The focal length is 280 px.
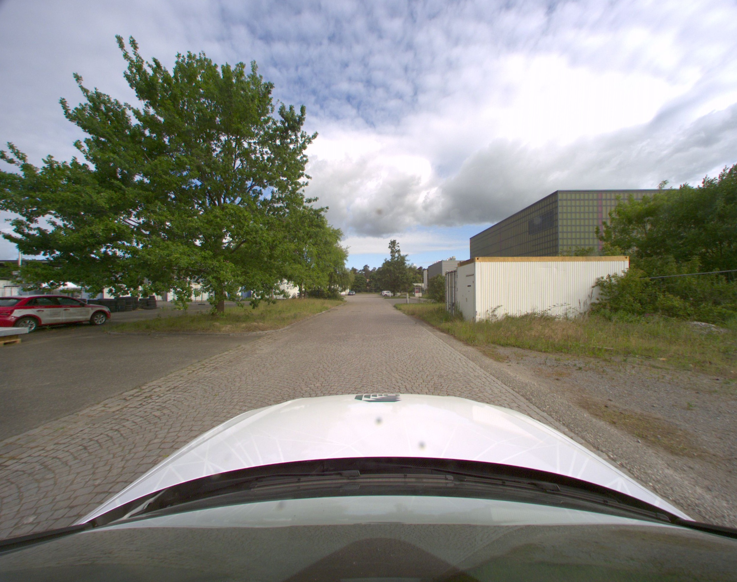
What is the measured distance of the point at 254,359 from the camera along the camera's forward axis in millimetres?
6785

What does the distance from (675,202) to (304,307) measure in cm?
2170

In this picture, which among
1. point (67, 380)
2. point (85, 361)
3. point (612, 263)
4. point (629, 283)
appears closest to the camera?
point (67, 380)

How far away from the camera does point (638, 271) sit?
10.2 metres

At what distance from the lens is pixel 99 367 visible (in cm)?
597

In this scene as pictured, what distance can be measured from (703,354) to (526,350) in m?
3.14

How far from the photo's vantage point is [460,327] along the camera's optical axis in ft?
32.3

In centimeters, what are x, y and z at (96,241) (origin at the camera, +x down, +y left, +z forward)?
(-144, 838, 833)

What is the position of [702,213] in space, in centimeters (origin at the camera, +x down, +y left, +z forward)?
(-318, -1397, 1172)

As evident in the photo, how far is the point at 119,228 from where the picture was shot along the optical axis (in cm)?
847

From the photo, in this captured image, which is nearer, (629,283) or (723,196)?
(629,283)

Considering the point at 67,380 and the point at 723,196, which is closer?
the point at 67,380

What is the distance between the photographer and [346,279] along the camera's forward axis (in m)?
38.5

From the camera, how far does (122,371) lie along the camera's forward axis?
5687mm

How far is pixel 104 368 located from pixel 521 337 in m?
10.2

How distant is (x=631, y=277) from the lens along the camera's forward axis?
1044cm

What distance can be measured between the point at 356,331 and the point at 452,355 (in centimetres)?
513

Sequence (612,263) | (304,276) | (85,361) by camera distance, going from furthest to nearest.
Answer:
(304,276)
(612,263)
(85,361)

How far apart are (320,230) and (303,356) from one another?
7.42 m

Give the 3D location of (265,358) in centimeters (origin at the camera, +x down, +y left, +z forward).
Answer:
(169, 266, 679)

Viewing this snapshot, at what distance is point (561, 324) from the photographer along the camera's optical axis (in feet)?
28.6

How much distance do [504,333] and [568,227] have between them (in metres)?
22.8

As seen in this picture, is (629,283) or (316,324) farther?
(316,324)
